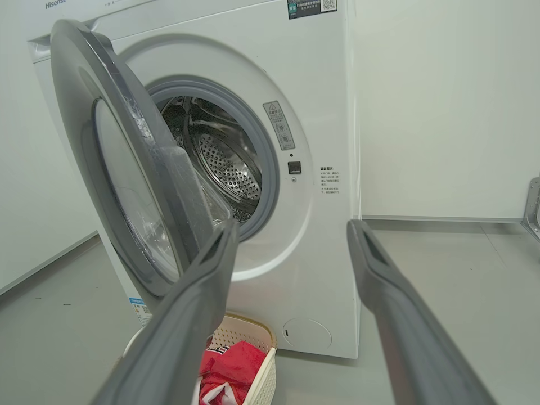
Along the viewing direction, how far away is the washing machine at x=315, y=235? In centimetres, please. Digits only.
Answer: 50.8
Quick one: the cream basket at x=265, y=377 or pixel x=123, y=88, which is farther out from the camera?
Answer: cream basket at x=265, y=377
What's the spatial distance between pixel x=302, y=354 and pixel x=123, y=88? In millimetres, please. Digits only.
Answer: 680
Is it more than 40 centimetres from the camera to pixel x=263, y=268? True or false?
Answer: true
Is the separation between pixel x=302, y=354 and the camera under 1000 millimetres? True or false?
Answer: true
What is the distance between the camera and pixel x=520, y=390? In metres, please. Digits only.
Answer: 0.487
